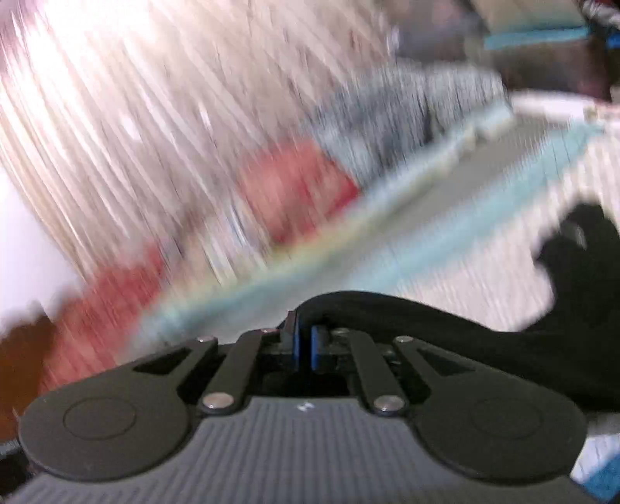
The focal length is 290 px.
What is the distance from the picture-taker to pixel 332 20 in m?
1.003

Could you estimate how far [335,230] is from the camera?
2.069 ft

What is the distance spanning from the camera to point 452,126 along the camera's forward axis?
59.4 centimetres

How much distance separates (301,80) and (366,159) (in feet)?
2.393

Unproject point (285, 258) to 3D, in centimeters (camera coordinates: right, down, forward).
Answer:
(-4.6, 2.0, 64.6)

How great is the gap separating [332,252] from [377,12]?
117.2cm

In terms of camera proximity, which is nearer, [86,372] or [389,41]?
[86,372]

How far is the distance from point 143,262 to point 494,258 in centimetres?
118.5

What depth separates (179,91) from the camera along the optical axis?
1.058 m

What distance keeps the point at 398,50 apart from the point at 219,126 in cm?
88.4

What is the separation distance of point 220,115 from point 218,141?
0.121 metres

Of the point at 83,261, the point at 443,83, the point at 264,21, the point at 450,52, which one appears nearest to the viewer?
the point at 443,83

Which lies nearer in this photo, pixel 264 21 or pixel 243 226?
pixel 243 226

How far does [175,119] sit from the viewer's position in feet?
3.625

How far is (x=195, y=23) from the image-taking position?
93.3 centimetres

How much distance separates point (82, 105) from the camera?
980 mm

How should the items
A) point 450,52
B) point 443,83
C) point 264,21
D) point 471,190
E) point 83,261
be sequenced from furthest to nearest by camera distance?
point 83,261 → point 264,21 → point 450,52 → point 443,83 → point 471,190

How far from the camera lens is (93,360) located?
78.3cm

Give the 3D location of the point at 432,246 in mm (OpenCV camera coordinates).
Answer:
(205, -4, 435)

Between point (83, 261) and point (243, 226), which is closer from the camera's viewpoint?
point (243, 226)

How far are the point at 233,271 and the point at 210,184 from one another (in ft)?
2.340

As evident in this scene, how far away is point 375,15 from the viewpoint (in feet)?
3.232

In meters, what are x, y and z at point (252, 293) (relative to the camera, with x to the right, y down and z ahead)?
(-0.120, 0.101, 0.650)
